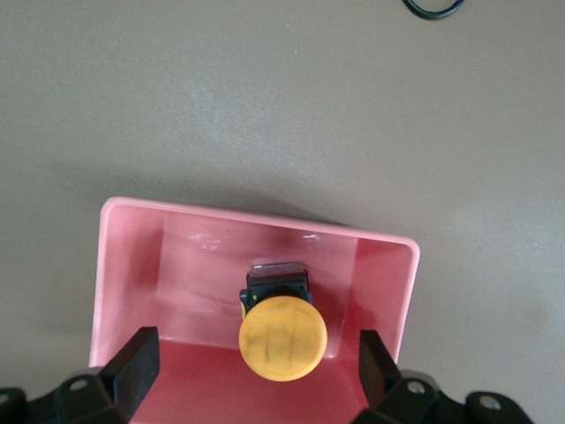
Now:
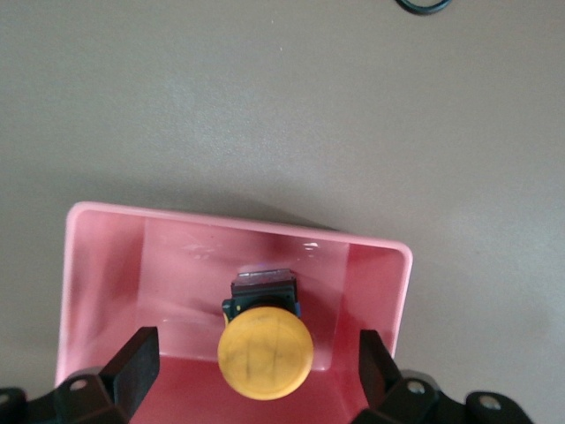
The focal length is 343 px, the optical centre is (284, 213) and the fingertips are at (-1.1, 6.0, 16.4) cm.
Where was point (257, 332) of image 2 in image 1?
[276, 319]
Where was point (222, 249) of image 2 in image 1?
[237, 242]
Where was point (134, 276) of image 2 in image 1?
[155, 266]
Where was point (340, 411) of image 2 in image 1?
[348, 396]
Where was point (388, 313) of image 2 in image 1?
[395, 304]
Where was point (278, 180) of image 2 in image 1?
[291, 177]
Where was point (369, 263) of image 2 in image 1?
[377, 257]
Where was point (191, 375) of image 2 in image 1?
[209, 361]
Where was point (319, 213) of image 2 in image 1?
[329, 209]
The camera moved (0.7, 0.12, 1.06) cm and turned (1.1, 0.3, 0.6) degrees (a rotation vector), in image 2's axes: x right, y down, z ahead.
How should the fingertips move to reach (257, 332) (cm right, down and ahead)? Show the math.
In image 1: (276, 319)
Lens distortion: small
With the camera's turn undone = (276, 319) rotated by (-1.1, -0.3, -0.6) degrees = (275, 326)
Disparity in x = 275 - 257 = 18 px
Pixels from centre = 275 - 284 = -9 px
Depth = (focal length * move right - pixels from centre * move ahead) / disparity = (343 * 0.7 - (-9) * 1.06) / 18 = (240.1 - (-9.54)) / 18 = 249.64 / 18 = 13.9 cm
Right of the camera = (x - centre x) * depth / focal length = (257 - 284) * 13.9 / 343 = -1.1 cm
Down from the camera = (y - centre y) * depth / focal length = (332 - 213) * 13.9 / 343 = 4.8 cm
From the fingertips = (right, down, depth) - fingertips = (-1.1, 4.8, 13.9) - (-1.1, 6.0, 16.4) = (0.0, -1.2, -2.5) cm
Would closing now pinch that exact spot? maybe
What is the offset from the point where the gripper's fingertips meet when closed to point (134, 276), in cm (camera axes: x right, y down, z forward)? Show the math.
In image 1: (155, 266)
Lens distortion: small
With the camera's turn undone = (155, 266) rotated by (-1.1, -0.3, -0.6) degrees = (153, 274)
Disparity in x = 153 - 134 = 19 px
Pixels from centre = 153 - 284 = -131 px
Depth = (focal length * move right - pixels from centre * move ahead) / disparity = (343 * 0.7 - (-131) * 1.06) / 19 = (240.1 - (-138.86)) / 19 = 378.96 / 19 = 19.9 cm
Right of the camera = (x - centre x) * depth / focal length = (134 - 284) * 19.9 / 343 = -8.7 cm
Down from the camera = (y - centre y) * depth / focal length = (276 - 213) * 19.9 / 343 = 3.7 cm
From the fingertips = (right, down, depth) - fingertips = (-8.7, 3.7, 19.9) - (-1.1, 6.0, 16.4) = (-7.6, -2.3, 3.5) cm
Would closing now pinch that exact spot? no
